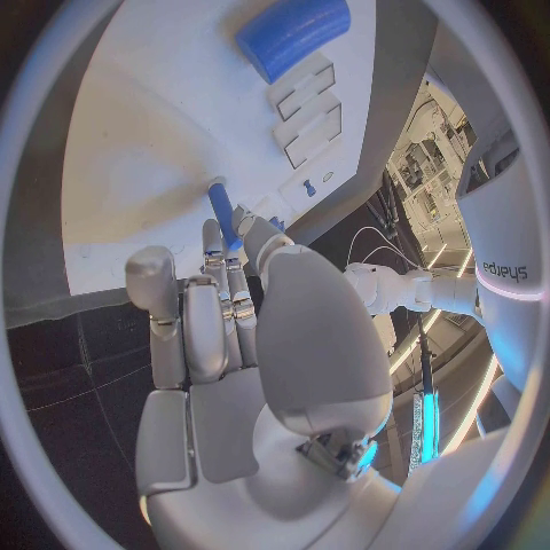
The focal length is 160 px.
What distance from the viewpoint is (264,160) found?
15.3 centimetres

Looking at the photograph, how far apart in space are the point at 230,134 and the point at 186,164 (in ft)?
0.140

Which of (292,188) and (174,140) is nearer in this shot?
(174,140)

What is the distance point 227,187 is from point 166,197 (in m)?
0.066

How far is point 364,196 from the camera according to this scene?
1.728 ft

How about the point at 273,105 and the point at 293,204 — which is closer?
the point at 273,105

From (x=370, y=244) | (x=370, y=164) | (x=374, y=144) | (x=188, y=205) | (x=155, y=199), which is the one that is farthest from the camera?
(x=370, y=244)

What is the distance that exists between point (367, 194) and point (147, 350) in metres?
1.082

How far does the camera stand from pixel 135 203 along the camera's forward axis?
0.327 ft

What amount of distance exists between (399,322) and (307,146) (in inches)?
54.76

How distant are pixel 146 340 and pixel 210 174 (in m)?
0.728

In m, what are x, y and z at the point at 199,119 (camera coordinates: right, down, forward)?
(-0.050, -0.090, 0.082)

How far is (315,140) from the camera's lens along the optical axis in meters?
0.131

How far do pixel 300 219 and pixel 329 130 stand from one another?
250 mm

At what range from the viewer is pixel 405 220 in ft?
3.657

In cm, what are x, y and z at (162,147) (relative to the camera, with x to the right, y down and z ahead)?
(-7.8, -7.5, 8.1)

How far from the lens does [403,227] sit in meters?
1.108

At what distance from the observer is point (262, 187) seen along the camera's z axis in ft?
0.626

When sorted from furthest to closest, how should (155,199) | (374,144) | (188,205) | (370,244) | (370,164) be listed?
(370,244)
(370,164)
(374,144)
(188,205)
(155,199)

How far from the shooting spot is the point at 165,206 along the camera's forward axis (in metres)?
0.127

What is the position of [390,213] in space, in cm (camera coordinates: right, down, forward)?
(60.4, -24.5, 60.5)

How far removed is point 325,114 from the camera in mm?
107
